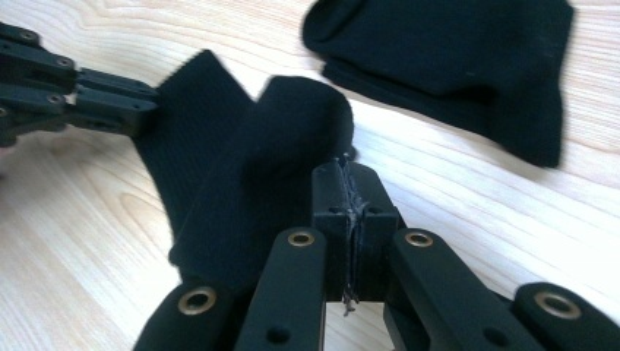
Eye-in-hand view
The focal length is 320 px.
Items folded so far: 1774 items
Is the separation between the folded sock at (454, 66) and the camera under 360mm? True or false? True
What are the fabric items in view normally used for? They look like socks, which are worn on the feet to keep them warm and comfortable.
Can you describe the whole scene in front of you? Dark fabric items that look like socks are lying on a pale wood-grain surface. My black gripper fingers reach in from the bottom, and another black mechanical arm or gripper comes in from the left, next to one of the items.
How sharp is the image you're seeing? Somewhat soft and blurry
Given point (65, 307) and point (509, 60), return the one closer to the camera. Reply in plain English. Looks like point (509, 60).
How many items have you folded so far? I have folded 1774 items so far.
